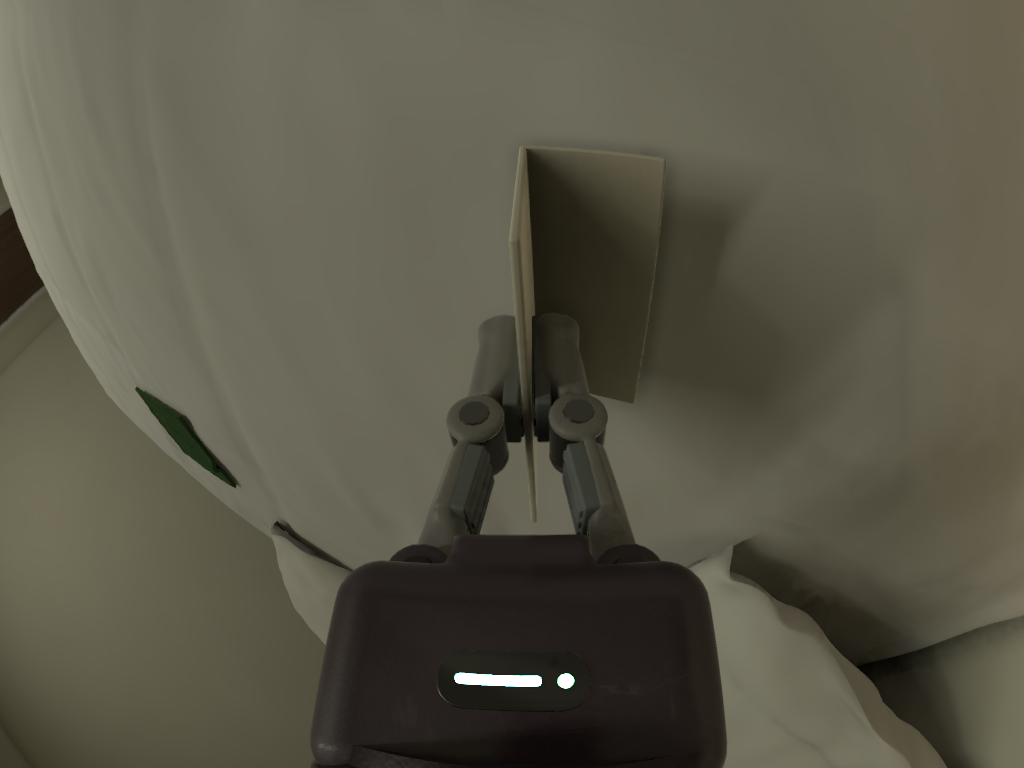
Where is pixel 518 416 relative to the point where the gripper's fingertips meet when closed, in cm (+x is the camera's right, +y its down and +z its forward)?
(-0.3, 1.4, -1.8)

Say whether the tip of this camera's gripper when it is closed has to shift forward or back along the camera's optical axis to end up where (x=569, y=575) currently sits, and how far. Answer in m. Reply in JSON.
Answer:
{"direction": "back", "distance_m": 0.063}

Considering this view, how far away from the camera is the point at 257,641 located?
5.677 feet

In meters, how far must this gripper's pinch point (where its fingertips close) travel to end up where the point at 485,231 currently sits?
0.081

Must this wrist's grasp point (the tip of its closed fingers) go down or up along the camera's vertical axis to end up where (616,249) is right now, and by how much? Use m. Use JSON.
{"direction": "up", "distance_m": 0.036}

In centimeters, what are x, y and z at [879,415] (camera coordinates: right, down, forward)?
(16.9, 1.4, 15.3)

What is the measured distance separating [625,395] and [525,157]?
100mm

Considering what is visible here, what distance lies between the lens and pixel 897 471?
16.2cm

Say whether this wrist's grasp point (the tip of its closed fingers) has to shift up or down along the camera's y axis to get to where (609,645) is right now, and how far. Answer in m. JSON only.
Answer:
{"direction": "down", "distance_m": 0.040}

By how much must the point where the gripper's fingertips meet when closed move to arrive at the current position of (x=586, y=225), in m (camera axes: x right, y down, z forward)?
(0.018, -0.043, 0.010)

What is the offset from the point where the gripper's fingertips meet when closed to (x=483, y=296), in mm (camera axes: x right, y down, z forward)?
(-18, -34, 79)

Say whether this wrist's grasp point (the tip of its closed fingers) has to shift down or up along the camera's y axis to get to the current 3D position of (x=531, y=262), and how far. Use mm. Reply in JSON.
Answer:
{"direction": "up", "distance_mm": 32}

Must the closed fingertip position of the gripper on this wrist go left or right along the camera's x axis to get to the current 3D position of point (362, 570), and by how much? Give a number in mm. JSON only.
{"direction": "left", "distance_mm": 27}

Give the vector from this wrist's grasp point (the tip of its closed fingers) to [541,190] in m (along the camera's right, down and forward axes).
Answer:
(0.004, -0.053, 0.007)

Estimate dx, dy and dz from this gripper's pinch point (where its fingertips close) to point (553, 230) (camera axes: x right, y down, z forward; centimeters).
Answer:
(0.9, -4.3, 1.5)

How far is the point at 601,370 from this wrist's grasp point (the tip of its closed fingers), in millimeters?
57

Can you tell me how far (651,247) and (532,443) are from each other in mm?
70

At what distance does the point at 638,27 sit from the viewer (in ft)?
0.340

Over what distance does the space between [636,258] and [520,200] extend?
5.9 centimetres

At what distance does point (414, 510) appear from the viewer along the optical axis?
1.395 feet
